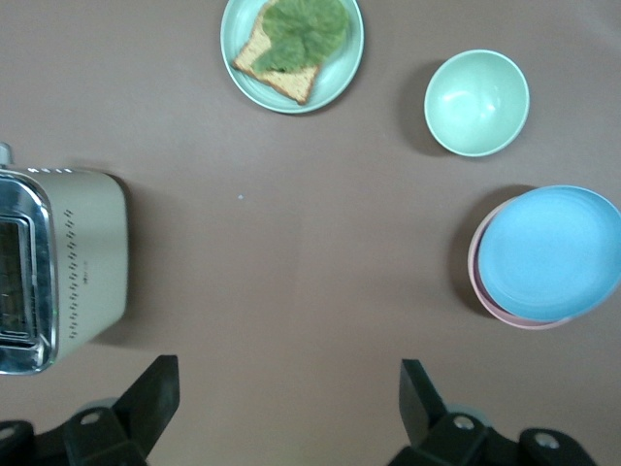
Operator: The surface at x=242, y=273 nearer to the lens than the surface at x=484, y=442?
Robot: nope
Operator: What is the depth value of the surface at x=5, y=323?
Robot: 45.5 centimetres
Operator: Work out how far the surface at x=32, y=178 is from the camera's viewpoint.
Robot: 42.8 centimetres
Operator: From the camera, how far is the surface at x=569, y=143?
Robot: 54.4 centimetres
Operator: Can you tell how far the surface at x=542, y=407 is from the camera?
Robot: 61.3 centimetres
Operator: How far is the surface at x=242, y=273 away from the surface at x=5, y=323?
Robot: 30.5 centimetres
